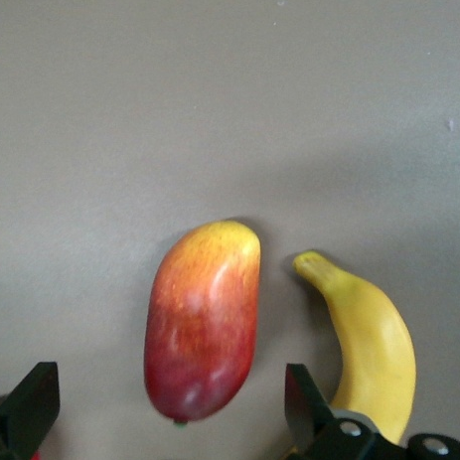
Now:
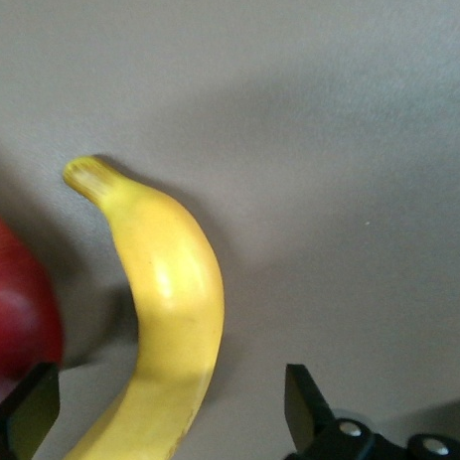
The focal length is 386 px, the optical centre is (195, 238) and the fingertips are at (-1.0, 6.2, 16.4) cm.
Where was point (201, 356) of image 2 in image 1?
[403, 404]
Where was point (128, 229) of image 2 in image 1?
[349, 306]
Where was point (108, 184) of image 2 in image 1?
[331, 273]
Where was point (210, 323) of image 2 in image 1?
[410, 380]
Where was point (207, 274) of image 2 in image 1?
[409, 344]
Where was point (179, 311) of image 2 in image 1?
[391, 369]
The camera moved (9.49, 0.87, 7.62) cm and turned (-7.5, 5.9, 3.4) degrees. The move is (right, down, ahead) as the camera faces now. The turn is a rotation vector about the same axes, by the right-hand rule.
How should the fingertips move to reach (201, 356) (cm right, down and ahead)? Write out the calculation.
Same point in image 1: (403, 404)
Lens distortion: small
Corrected for the turn = (403, 404) rotated by (7.5, -5.9, -3.4) degrees = (354, 331)
Disparity in x = 354 − 201 = 153 px
Pixels from centre = 354 − 195 = 159 px
Depth = (focal length × move right − pixels from centre × move ahead) ÷ disparity = (386 × 9.49 − 159 × 7.62) ÷ 153 = (3663.14 − 1211.58) ÷ 153 = 2451.56 ÷ 153 = 16.0 cm
Right of the camera = (x − centre x) × depth ÷ focal length = (201 − 195) × 16.0 ÷ 386 = 0.2 cm
Down from the camera = (y − centre y) × depth ÷ focal length = (356 − 238) × 16.0 ÷ 386 = 4.9 cm
Offset = (right, down, depth) − fingertips = (0.2, 4.9, 16.0) − (-1.0, 6.2, 16.4) = (1.2, -1.3, -0.4) cm
Would the fingertips close on that exact spot? maybe
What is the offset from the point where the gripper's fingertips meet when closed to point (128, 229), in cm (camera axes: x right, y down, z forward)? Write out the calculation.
Same point in image 1: (349, 306)
Lens distortion: small
Corrected for the turn = (349, 306) rotated by (7.5, -5.9, -3.4) degrees = (305, 246)
Disparity in x = 305 − 128 = 177 px
Pixels from centre = 305 − 195 = 110 px
Depth = (focal length × move right − pixels from centre × move ahead) ÷ disparity = (386 × 9.49 − 110 × 7.62) ÷ 177 = (3663.14 − 838.2) ÷ 177 = 2824.94 ÷ 177 = 16.0 cm
Right of the camera = (x − centre x) × depth ÷ focal length = (128 − 195) × 16.0 ÷ 386 = -2.8 cm
Down from the camera = (y − centre y) × depth ÷ focal length = (229 − 238) × 16.0 ÷ 386 = -0.4 cm
Offset = (right, down, depth) − fingertips = (-2.8, -0.4, 16.0) − (-1.0, 6.2, 16.4) = (-1.8, -6.6, -0.4) cm
Would the fingertips close on that exact spot? no
